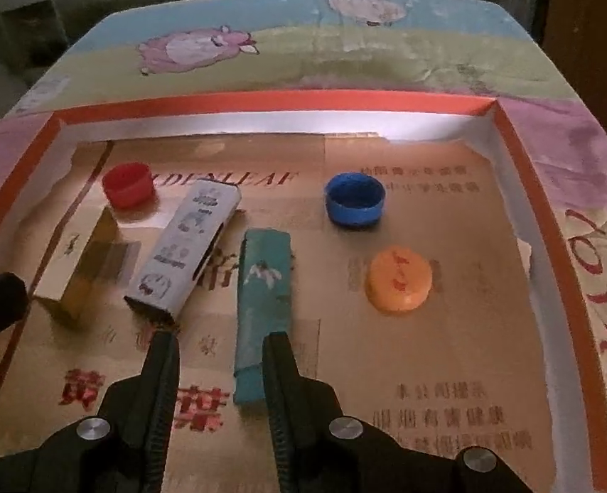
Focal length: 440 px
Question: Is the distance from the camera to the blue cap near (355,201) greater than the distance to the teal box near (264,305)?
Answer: Yep

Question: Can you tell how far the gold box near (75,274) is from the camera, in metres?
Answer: 0.186 metres, roughly.

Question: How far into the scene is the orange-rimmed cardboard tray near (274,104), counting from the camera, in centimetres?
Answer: 25.9 centimetres, roughly.

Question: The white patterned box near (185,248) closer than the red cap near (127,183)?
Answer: Yep

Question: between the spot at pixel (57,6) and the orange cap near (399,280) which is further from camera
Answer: The spot at pixel (57,6) is further away.

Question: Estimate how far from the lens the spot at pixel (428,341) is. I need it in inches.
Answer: Roughly 7.1 inches.

